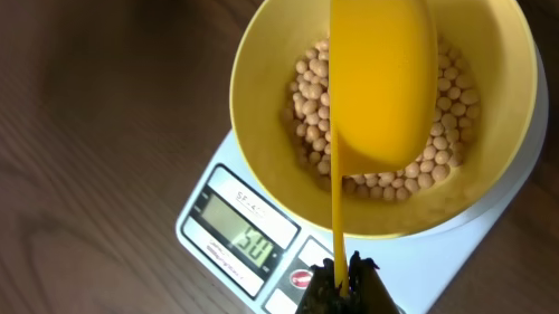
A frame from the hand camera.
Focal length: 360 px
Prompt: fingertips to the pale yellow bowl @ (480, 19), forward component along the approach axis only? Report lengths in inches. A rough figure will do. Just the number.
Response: 3

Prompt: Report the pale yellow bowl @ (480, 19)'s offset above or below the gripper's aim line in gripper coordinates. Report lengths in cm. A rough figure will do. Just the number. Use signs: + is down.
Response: -6

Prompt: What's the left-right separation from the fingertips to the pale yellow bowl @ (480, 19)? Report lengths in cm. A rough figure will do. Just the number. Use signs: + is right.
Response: 6

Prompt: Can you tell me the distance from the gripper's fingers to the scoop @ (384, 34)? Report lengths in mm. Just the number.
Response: 74

